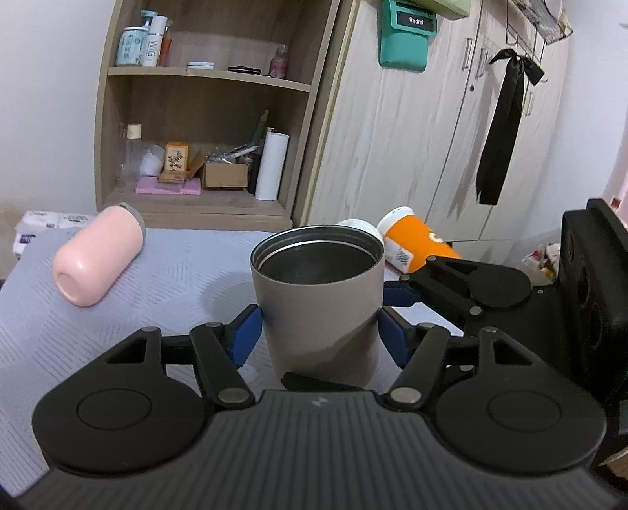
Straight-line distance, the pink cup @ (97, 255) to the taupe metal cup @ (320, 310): 209 millimeters.
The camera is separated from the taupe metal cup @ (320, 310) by 126 millimeters.
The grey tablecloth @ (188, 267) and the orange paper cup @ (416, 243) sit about 282 millimeters from each other.
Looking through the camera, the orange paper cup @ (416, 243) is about 371 millimeters away.
